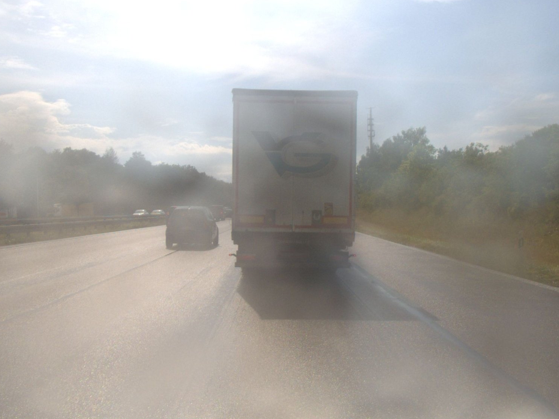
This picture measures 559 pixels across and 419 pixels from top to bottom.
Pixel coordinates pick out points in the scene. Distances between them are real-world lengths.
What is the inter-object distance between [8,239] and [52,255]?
21.9ft

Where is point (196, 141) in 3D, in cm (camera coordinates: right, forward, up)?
(-162, 1188, 127)

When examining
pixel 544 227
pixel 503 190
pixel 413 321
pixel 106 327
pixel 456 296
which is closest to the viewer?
pixel 106 327

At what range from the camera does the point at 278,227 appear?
12213mm

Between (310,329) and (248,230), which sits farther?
(248,230)

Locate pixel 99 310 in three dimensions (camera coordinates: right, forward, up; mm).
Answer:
(-2662, 9012, -1436)

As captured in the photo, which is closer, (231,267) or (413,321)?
(413,321)

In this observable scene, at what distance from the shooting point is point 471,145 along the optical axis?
4624 cm

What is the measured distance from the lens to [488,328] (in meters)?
7.94

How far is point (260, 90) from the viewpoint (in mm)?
12396

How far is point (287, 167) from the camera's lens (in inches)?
484

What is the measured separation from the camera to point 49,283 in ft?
39.8

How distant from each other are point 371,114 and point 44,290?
7005 mm

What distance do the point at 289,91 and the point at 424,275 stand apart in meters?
5.33

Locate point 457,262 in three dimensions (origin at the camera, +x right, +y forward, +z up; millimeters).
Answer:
(5384, 18230, -1527)

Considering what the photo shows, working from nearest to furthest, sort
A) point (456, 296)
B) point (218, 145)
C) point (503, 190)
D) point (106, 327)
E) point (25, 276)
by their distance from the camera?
point (106, 327) < point (456, 296) < point (218, 145) < point (25, 276) < point (503, 190)

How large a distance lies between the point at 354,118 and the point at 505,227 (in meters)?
24.0

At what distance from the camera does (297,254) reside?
492 inches

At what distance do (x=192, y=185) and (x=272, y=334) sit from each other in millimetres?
5255

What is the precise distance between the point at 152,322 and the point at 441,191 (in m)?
48.8

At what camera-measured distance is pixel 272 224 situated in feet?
40.4

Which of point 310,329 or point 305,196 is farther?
point 305,196

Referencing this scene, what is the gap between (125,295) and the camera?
1058 centimetres
